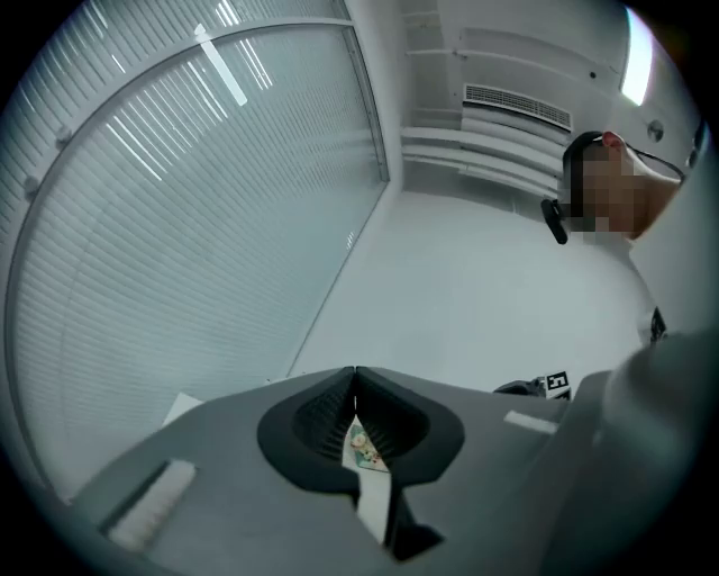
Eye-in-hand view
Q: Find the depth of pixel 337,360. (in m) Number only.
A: 1.058
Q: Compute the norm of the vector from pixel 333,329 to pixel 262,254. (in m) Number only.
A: 0.761
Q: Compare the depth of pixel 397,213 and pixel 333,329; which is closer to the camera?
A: pixel 333,329
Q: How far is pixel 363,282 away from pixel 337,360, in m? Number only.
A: 0.576
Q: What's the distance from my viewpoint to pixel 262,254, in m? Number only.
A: 0.540
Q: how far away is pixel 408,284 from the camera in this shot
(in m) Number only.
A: 1.165
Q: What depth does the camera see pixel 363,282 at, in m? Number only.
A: 1.248
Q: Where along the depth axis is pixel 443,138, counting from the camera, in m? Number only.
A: 1.064
